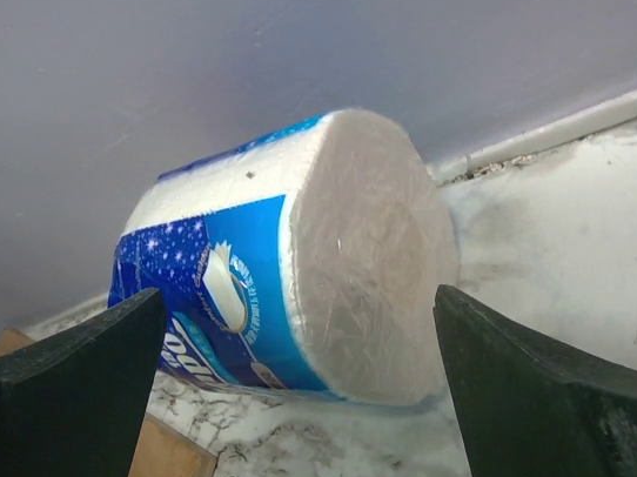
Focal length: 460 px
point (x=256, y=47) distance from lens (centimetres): 19.3
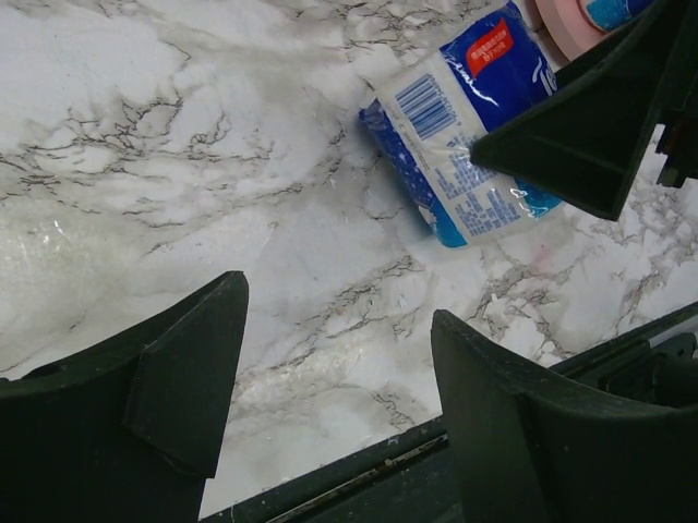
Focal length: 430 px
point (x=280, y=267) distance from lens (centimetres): 25.7
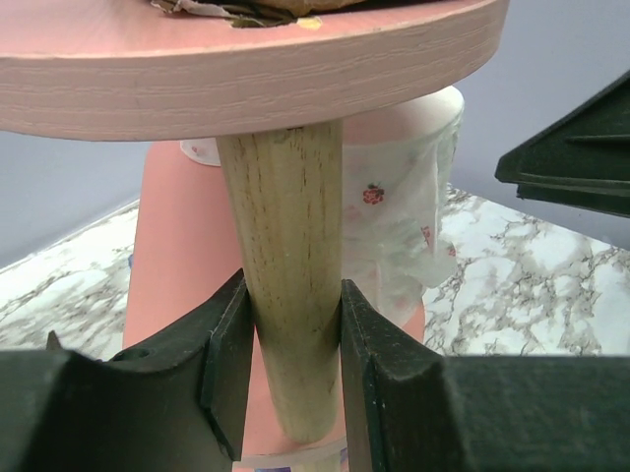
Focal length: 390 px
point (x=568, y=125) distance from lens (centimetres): 18.8
